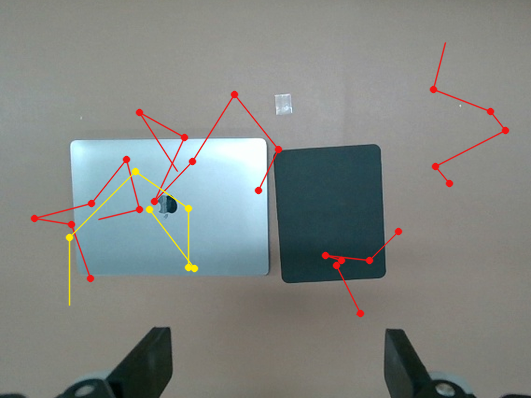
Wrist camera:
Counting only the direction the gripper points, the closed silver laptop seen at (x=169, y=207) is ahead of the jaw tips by 39.5 cm.
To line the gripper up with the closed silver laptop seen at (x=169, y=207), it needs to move 19.4 cm left.
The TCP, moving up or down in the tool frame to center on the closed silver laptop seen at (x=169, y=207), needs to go 1.6 cm up.
